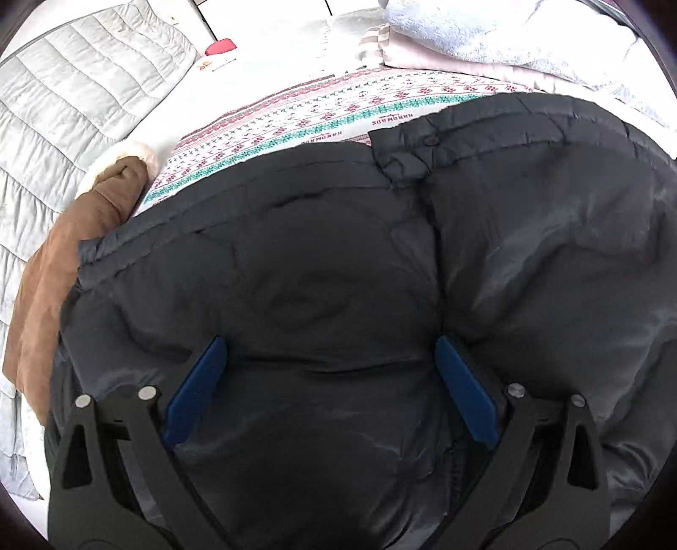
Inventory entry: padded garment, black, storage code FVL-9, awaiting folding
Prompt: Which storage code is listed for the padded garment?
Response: The storage code listed is FVL-9.

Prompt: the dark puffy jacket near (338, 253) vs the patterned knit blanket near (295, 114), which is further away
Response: the patterned knit blanket

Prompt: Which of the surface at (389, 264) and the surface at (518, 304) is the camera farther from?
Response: the surface at (389, 264)

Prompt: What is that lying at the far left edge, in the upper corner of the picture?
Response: A light grey quilted cover

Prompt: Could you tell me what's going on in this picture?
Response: Two black gripper jaws with blue pads are at a dark padded garment, with a brown garment and several folded or spread fabrics around it.

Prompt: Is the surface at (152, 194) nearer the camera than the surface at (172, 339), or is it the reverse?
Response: the surface at (172, 339)

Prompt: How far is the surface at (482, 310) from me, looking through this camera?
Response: 0.090 m

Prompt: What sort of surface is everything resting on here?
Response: Things are lying on what looks like a white surface covered with spread-out fabrics.

